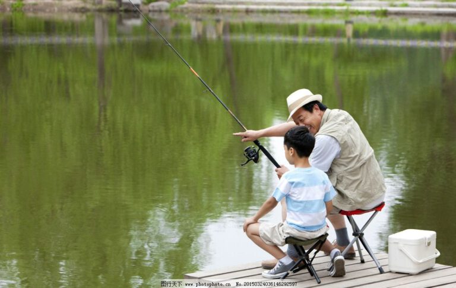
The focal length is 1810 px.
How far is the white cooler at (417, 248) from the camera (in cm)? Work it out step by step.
Endpoints: (387, 251), (439, 251)
Actual size ≈ 25.2 cm
Size in the image = 439 - 387 = 52 px
Distance from the camera = focal length · actual size / size in the image = 1810 · 25.2 / 52 = 877.2 cm
